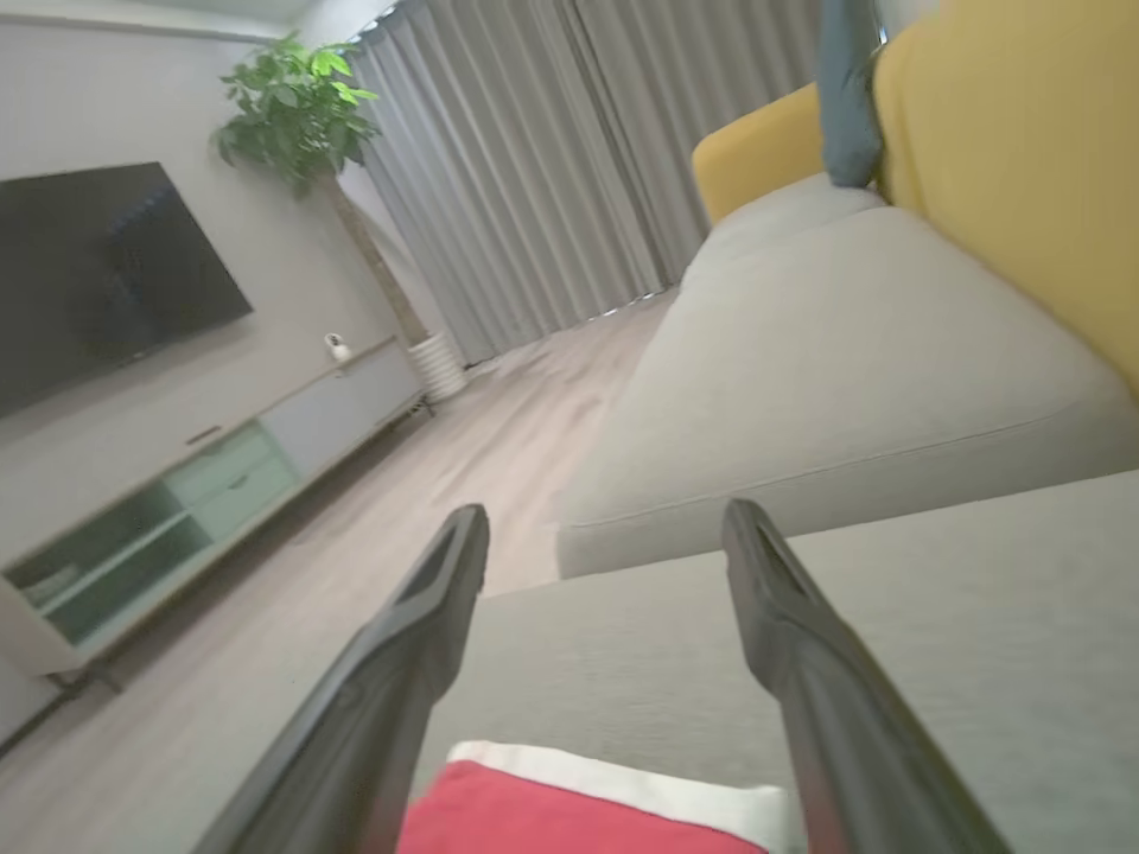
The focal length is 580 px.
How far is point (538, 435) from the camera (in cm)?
214.0
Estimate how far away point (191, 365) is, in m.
2.46
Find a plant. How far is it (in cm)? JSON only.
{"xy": [299, 132], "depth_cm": 292.0}
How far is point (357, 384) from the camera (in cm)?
279.2
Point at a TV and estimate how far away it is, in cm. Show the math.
Pixel: (31, 280)
Endpoints: (0, 182), (83, 381)
Span in pixels = sqrt((83 - 0)**2 + (381 - 182)**2) = 216 px
Real span ~ 73.5 cm
Depth = focal length * real span / span in pixels = 580 * 73.5 / 216 = 197.4 cm
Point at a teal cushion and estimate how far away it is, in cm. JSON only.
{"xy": [842, 43], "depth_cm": 141.3}
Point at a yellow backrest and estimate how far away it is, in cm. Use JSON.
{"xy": [1122, 132], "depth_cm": 41.3}
